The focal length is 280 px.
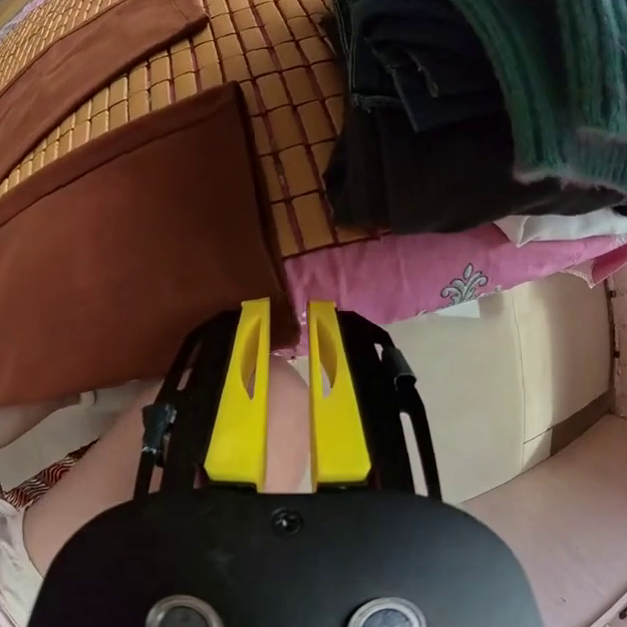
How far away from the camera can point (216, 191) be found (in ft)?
0.47

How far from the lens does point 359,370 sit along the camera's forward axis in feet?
0.28

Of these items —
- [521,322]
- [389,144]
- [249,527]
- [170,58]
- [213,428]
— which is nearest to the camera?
[249,527]

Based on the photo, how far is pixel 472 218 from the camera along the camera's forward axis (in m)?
0.11

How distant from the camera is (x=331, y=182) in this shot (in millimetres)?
142

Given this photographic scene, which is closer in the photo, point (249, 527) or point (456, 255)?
point (249, 527)

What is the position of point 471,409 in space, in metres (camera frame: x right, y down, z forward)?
(0.380, 0.231, 0.598)

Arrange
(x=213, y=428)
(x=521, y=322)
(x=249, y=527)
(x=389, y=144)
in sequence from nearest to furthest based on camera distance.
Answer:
(x=249, y=527) < (x=213, y=428) < (x=389, y=144) < (x=521, y=322)

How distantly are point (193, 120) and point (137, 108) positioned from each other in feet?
0.20

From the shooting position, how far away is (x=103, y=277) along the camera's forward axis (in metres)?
0.14

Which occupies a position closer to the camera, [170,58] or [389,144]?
[389,144]

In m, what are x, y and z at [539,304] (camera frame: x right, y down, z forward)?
(0.572, -0.016, 0.583)

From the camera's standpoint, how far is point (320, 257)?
5.96 inches

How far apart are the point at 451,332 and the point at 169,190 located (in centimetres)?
60.9

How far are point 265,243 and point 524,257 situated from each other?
175 millimetres

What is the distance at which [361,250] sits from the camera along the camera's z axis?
0.497 ft

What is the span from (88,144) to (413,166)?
0.711 feet

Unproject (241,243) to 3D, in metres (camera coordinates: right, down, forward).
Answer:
(-0.039, -0.038, 0.144)

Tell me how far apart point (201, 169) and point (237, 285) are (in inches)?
2.92

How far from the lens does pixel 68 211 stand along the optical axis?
0.464 ft

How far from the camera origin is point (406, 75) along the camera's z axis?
0.08 meters

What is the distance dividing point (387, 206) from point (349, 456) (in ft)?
0.35
